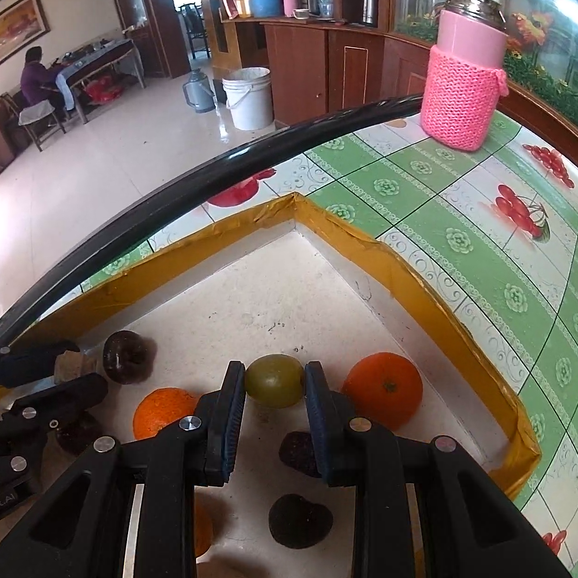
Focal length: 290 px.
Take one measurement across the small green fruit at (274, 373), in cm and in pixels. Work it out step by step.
True size ~ 2.4 cm
Endpoints: (274, 353), (274, 408)
Apparent size = 408 - 353 = 55 px
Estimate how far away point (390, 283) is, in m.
0.12
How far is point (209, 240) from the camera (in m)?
0.14
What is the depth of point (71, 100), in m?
1.90
